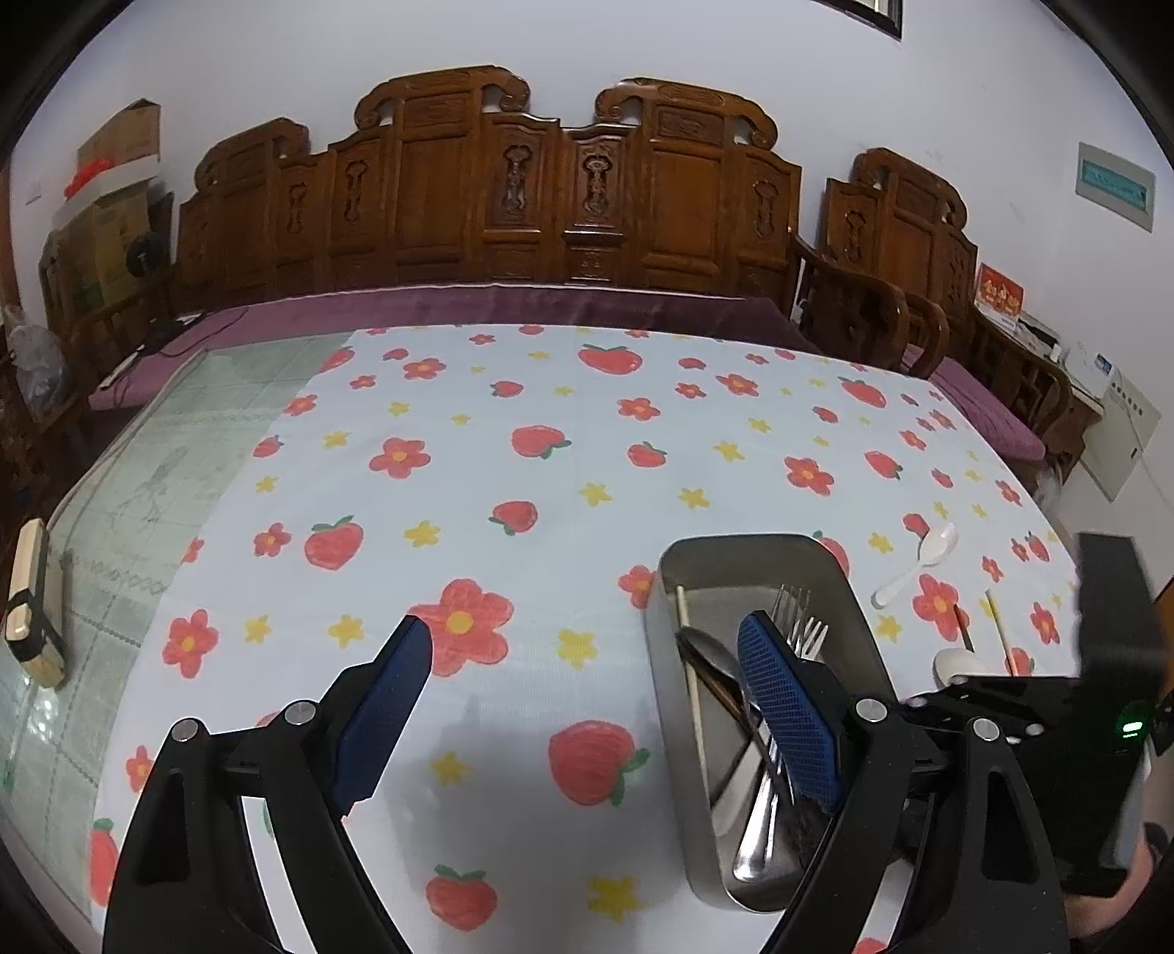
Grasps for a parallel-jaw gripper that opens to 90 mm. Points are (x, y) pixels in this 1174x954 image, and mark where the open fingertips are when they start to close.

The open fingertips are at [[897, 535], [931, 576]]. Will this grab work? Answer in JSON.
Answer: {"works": false, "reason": "misses"}

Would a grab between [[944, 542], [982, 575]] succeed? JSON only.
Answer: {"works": false, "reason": "finger_hits_object"}

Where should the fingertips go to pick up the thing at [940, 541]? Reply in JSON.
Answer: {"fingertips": [[918, 525], [959, 558]]}

